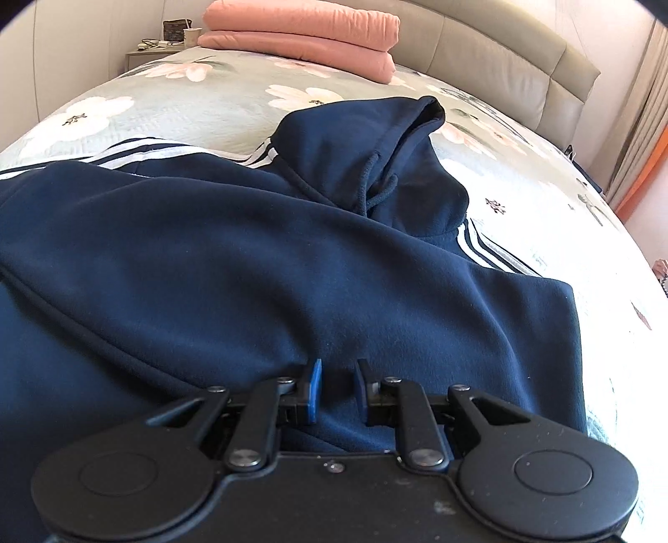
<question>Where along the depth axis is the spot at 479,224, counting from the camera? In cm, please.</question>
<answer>The depth is 34.3cm.</answer>
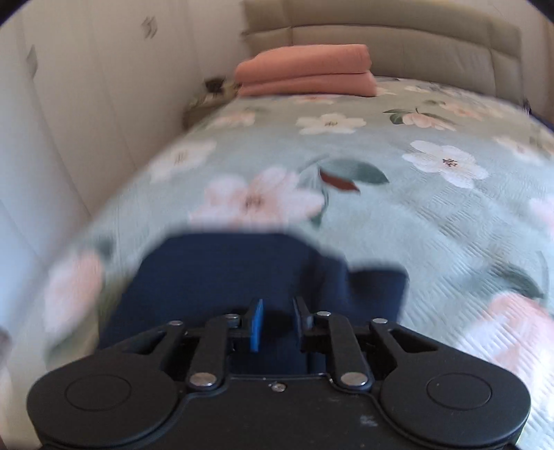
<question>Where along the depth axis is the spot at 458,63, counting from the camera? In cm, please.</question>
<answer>The depth is 100.6cm.</answer>
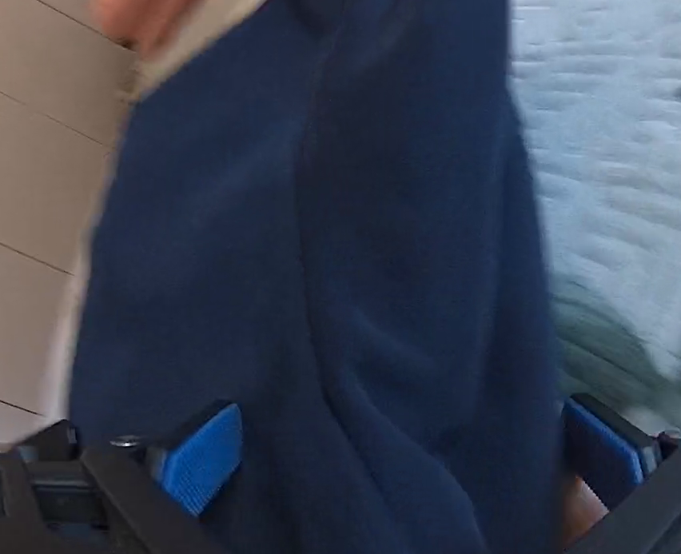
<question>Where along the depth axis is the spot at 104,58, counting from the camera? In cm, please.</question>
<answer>The depth is 193.8cm.</answer>
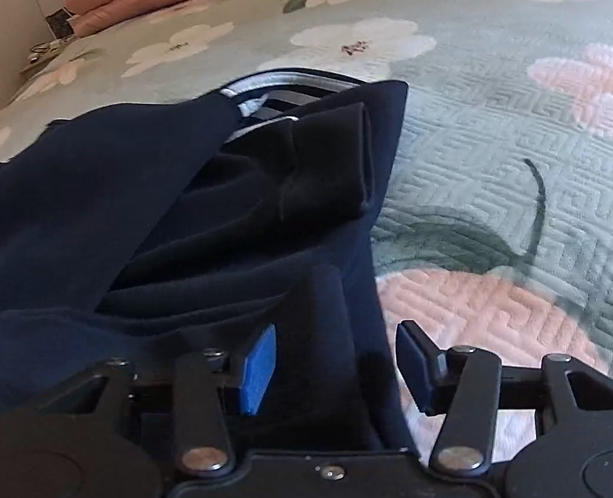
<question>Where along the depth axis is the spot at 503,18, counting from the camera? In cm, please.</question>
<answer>The depth is 45.8cm.</answer>
